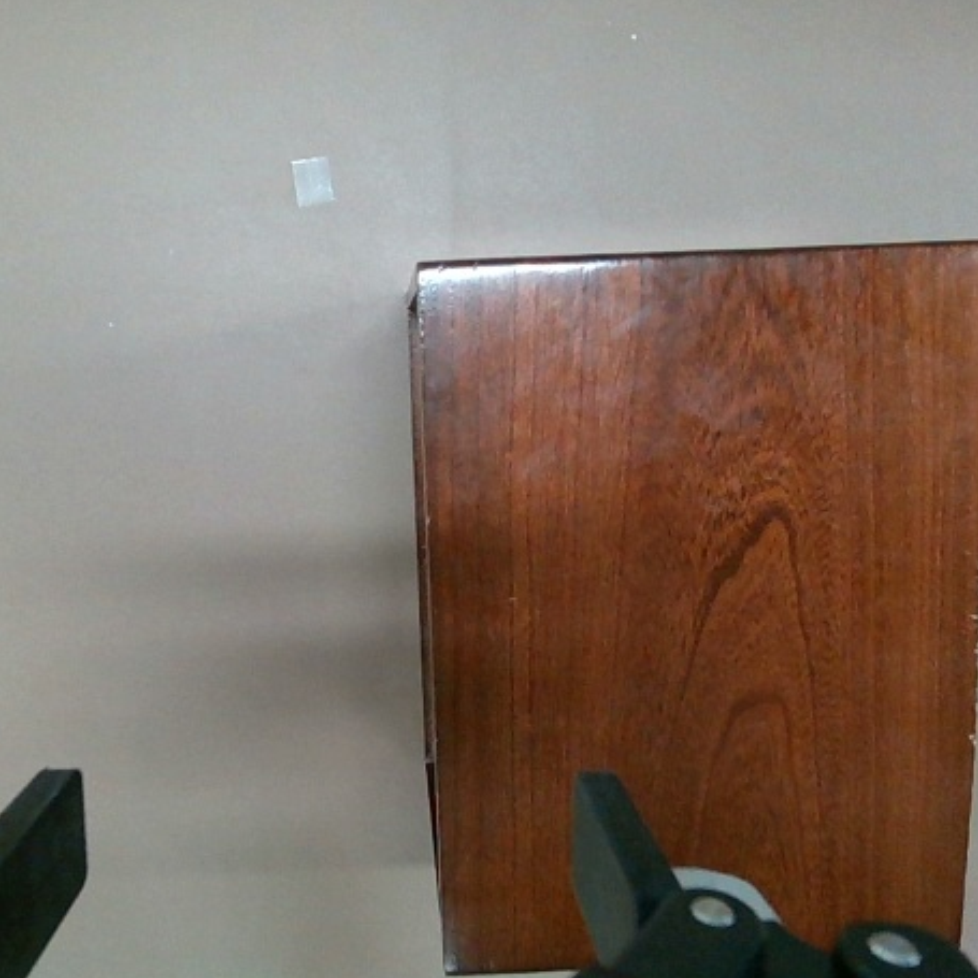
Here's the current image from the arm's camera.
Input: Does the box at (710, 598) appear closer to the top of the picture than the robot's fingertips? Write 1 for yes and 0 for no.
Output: 1.
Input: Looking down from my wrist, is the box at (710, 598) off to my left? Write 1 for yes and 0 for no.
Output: 0
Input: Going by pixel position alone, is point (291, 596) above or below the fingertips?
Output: In the photo, point (291, 596) is above the fingertips.
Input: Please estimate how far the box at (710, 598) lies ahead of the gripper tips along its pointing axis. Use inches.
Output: 8.4 inches along the approach axis.
